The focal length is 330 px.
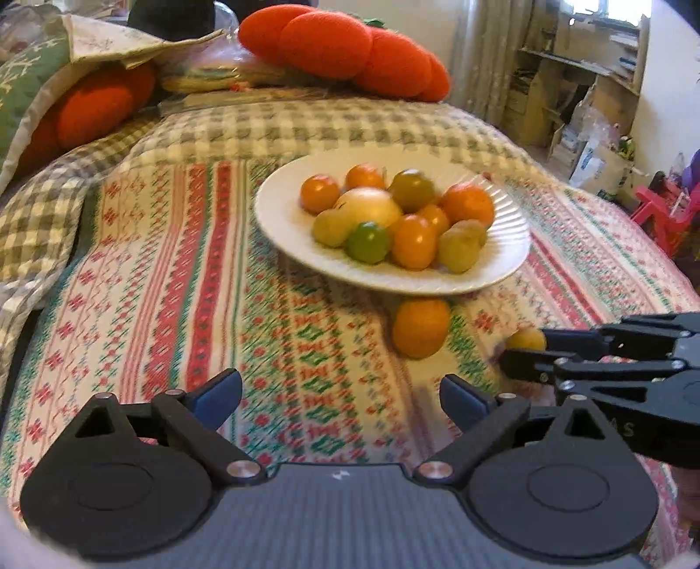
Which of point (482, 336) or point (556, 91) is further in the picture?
point (556, 91)

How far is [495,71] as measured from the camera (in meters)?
1.858

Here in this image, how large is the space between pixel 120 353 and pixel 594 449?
245 millimetres

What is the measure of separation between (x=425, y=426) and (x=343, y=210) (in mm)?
154

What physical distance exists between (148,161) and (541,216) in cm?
45.6

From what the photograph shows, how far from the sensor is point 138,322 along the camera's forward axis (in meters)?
0.200

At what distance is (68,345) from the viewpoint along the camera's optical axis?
0.588 feet

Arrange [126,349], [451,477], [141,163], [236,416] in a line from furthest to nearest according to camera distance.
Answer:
1. [141,163]
2. [126,349]
3. [236,416]
4. [451,477]

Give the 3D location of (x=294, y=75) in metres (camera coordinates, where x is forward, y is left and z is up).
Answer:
(0.442, 0.074, 0.368)

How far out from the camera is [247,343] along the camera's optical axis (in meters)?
0.197

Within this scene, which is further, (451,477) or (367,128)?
(367,128)

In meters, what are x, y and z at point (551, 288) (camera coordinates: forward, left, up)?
(0.249, -0.191, 0.009)

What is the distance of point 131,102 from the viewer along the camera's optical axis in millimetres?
375

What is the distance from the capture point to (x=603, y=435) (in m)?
0.063

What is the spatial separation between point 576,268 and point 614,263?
0.282ft

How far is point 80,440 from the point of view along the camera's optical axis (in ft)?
0.194

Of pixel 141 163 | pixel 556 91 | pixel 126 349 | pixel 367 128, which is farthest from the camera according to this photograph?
pixel 556 91

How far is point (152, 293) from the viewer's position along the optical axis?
0.220 meters

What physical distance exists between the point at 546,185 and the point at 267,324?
431 mm

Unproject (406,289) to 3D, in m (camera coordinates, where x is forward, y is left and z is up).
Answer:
(0.181, -0.038, 0.005)

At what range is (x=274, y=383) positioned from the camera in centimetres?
17.9

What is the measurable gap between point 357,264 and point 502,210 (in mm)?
149

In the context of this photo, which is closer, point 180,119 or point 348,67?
point 180,119
